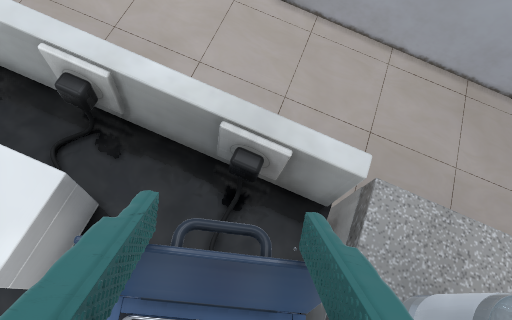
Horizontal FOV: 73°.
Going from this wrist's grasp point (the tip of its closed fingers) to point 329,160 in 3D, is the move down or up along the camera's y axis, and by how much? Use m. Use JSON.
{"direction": "up", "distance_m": 0.035}

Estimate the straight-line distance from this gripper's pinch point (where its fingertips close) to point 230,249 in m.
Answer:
0.249

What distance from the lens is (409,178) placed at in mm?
1435

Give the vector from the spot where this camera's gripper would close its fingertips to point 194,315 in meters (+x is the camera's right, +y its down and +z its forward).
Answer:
(-0.039, 0.101, 0.099)

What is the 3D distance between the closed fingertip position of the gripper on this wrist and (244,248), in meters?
0.251

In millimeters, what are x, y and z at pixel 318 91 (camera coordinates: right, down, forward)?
(277, -303, 1529)

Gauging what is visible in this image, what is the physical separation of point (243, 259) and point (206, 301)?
0.107 meters

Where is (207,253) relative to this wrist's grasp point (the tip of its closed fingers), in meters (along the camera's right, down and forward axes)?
(-0.015, 0.021, 0.006)

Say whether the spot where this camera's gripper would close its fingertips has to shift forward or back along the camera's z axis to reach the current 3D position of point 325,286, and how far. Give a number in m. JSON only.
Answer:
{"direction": "back", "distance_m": 0.049}

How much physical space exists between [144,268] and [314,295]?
4.98 inches

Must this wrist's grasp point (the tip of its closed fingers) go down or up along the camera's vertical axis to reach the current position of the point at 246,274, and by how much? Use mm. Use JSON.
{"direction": "down", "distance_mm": 40}

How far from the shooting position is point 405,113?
1556mm

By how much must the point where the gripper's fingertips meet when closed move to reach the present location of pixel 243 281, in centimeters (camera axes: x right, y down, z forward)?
(0.6, 4.9, 3.9)

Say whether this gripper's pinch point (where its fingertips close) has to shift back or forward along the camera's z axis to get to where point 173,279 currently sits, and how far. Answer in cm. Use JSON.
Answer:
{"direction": "forward", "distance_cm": 4.4}

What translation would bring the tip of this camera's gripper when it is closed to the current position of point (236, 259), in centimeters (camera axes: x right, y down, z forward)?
(0.3, 2.5, 0.7)

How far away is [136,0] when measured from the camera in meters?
1.566

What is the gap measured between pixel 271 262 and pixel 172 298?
0.409 feet

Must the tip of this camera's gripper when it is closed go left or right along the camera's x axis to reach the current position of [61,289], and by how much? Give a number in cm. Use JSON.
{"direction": "left", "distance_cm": 4.0}

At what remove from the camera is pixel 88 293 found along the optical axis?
10.0cm

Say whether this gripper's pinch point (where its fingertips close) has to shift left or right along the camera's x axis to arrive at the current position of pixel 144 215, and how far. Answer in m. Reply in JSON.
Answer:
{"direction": "left", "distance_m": 0.038}
